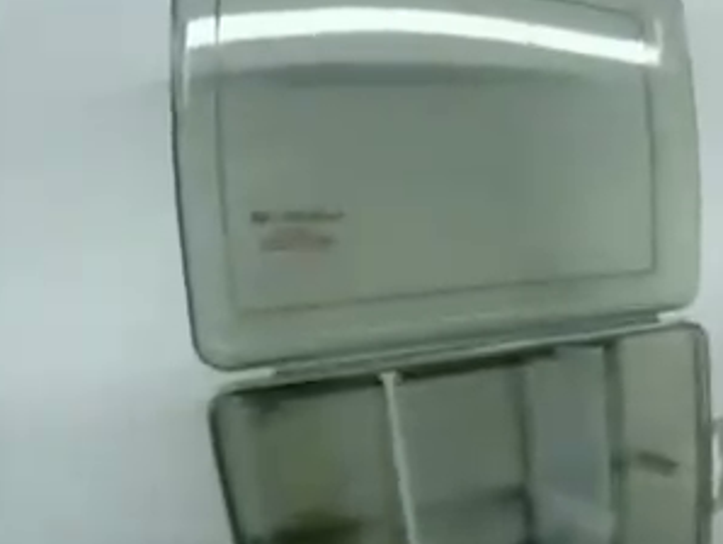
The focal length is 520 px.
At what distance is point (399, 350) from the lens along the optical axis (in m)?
0.140

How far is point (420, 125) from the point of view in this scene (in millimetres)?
144

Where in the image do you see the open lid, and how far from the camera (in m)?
(430,146), 0.145 m

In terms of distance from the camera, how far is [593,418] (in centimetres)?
18.6

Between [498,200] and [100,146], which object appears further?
[100,146]

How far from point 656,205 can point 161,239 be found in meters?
0.174

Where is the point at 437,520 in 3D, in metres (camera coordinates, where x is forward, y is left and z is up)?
(0.174, -0.027, -0.092)

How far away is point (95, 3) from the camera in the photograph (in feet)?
0.597

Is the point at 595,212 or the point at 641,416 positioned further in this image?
the point at 641,416

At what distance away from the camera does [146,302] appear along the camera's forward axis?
0.171 m

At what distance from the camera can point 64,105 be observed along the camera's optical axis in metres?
0.175

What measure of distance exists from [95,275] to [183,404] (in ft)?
0.185

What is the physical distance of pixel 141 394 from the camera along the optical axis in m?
0.166

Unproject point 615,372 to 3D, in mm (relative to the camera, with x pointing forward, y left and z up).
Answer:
(191, -104, -39)

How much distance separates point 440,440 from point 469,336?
0.058m

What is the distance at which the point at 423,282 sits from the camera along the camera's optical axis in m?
0.147

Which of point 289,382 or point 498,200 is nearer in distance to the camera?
point 498,200

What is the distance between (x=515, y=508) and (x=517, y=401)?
0.043 metres
